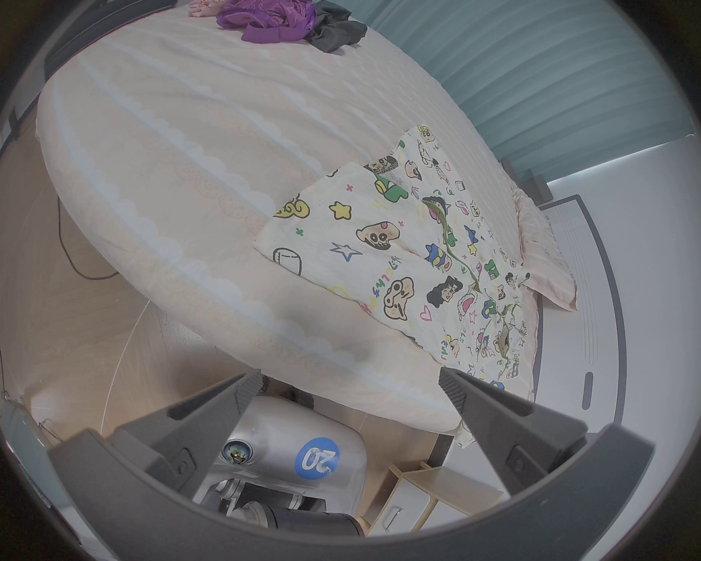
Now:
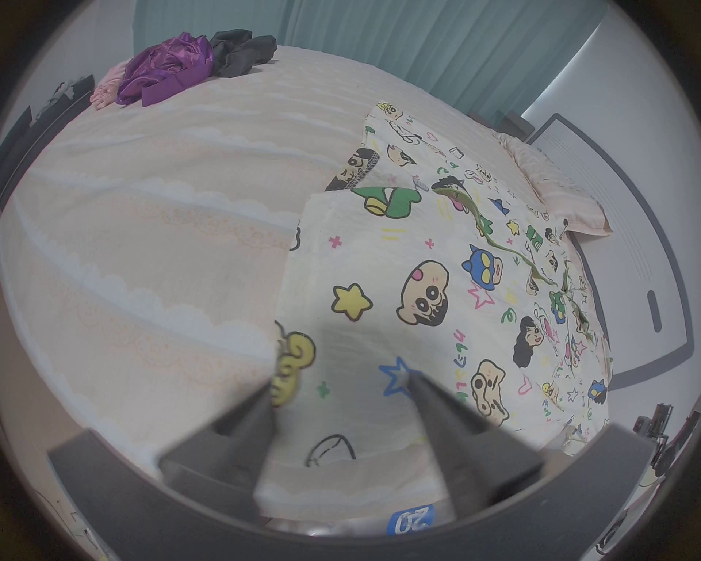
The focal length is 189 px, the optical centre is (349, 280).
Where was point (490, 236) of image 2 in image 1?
[450, 247]
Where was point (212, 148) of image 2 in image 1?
[297, 111]
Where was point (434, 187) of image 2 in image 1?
[423, 199]
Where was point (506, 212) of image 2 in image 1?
[475, 241]
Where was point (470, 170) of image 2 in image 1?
[462, 202]
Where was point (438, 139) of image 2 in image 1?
[451, 170]
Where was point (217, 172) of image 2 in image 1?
[298, 131]
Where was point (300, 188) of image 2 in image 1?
[343, 164]
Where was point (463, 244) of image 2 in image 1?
[427, 238]
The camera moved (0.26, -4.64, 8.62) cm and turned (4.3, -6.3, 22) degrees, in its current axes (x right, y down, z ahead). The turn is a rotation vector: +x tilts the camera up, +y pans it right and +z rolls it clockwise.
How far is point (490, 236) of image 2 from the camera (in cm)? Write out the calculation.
Match in image 1: (450, 247)
Lens distortion: too large to triangulate
Estimated depth ≈ 18.3 cm
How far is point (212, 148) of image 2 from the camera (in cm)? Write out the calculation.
Match in image 1: (297, 111)
Lens distortion: too large to triangulate
Estimated depth ≈ 11.9 cm
